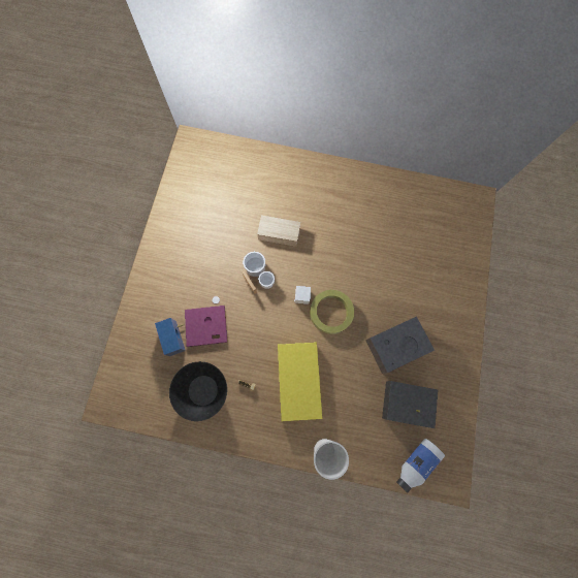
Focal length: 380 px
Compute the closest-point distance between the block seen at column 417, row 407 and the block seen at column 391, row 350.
2 centimeters
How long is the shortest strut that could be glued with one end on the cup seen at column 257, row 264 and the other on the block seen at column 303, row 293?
9 centimeters
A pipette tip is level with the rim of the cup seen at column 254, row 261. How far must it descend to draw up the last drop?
4 centimeters
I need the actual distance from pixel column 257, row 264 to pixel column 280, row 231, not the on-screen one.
10 centimeters
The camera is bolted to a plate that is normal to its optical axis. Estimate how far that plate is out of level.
14°
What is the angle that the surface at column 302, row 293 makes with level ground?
0°
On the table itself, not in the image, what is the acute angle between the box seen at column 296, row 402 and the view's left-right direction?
87°
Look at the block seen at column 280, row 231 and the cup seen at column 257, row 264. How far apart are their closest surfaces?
5 centimeters
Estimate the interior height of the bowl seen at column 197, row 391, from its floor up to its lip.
5 centimeters
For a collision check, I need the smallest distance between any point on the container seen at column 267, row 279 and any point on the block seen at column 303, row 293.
6 centimeters
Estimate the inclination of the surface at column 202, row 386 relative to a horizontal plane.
0°
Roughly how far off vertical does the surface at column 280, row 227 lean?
90°
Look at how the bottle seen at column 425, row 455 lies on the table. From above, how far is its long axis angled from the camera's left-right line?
46°
